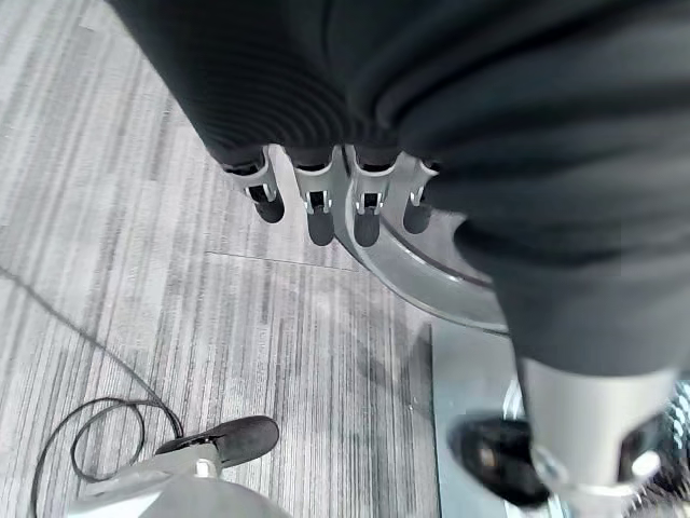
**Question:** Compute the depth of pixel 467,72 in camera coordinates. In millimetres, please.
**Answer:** 48mm.

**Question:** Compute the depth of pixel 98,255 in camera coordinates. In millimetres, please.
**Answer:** 523mm.

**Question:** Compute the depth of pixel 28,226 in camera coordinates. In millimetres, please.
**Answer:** 501mm.

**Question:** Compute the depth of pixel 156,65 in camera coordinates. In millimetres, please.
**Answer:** 66mm.

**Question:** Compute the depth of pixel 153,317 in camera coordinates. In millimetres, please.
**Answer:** 529mm.

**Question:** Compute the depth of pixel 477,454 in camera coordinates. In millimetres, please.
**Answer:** 209mm.

